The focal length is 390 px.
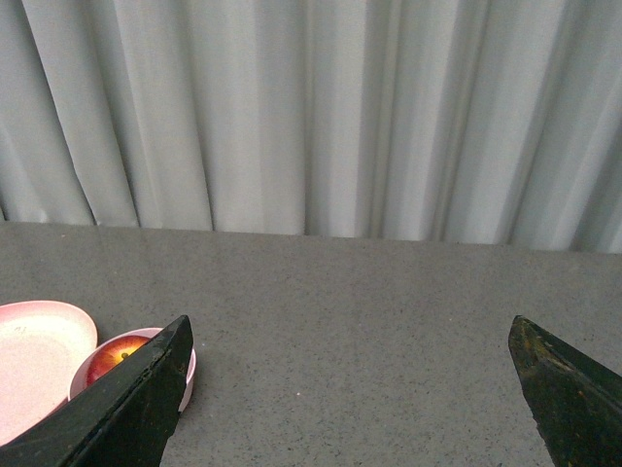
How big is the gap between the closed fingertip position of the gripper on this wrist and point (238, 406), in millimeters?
355

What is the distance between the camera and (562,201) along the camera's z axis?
0.662m

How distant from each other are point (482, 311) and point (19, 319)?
24.77 inches

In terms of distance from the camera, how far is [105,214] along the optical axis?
0.730 m

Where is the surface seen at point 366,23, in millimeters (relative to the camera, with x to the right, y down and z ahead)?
(79, -305, 547)

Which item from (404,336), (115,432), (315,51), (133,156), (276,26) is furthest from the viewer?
(133,156)

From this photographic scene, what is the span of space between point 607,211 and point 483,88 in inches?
12.52

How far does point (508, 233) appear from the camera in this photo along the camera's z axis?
28.71 inches

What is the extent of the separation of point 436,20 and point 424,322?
1.408 ft

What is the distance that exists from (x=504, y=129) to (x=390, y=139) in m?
0.183

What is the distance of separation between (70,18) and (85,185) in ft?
0.878

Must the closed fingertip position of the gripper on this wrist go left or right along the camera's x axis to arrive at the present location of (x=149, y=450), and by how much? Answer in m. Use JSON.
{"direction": "left", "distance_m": 0.041}

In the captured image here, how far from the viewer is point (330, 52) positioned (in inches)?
23.07

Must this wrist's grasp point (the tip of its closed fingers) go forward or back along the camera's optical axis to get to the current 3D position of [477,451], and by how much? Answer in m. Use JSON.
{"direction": "forward", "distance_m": 0.267}

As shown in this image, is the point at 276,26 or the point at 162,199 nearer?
the point at 276,26

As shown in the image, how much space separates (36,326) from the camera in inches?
19.90

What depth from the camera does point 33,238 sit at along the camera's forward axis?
2.334ft

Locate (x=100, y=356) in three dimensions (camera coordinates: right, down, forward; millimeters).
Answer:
(-215, 121, 392)

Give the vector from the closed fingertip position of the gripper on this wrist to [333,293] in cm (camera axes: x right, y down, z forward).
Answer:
(2.5, 5.9, 47.7)

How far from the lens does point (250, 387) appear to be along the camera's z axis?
0.429 m

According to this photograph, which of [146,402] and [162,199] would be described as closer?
[146,402]

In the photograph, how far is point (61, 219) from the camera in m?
0.749

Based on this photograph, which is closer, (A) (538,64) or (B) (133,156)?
(A) (538,64)

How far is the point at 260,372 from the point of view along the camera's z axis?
44.8 centimetres

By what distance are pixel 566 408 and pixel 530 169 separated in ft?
2.298

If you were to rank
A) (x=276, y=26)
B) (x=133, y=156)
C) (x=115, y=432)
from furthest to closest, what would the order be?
(x=133, y=156) > (x=276, y=26) > (x=115, y=432)

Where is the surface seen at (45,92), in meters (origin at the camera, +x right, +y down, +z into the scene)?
(-0.428, -0.233, 0.616)
